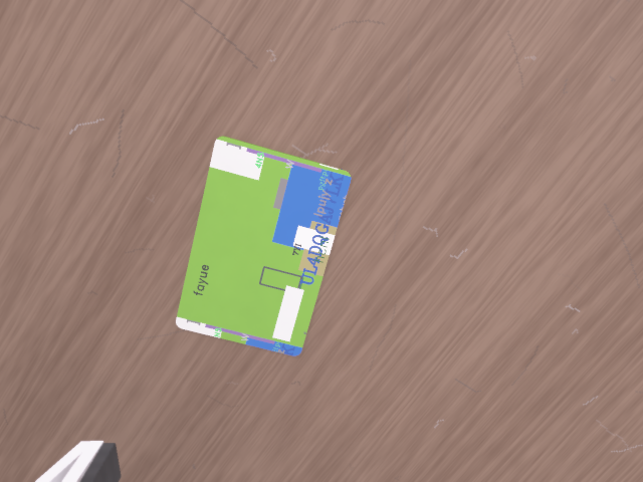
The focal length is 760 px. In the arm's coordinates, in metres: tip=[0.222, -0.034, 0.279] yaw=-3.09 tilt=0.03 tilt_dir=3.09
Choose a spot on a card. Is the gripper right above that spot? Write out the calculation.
Card: pixel (260, 246)
Where the gripper would land: (393, 147)
Gap right in the picture ≈ -0.054 m
Gap up in the picture ≈ -0.040 m
Picture right, in the arm's axes = (cos(yaw), sin(yaw)) = (cos(-3.09), sin(-3.09)) = (-0.999, -0.052)
Picture up, in the arm's axes = (-sin(yaw), cos(yaw)) = (0.052, -0.999)
Move = gap right × picture right + gap up × picture up = -0.054 × (-0.999, -0.052) + (-0.040) × (0.052, -0.999) = (0.052, 0.043) m
New position = tip + move = (0.222, -0.034) + (0.052, 0.043) = (0.274, 0.009) m
Length of the move = √(0.052² + 0.043²) = 0.067 m
Lined up (within 0.02 m)? 0.067 ≥ 0.02, so no
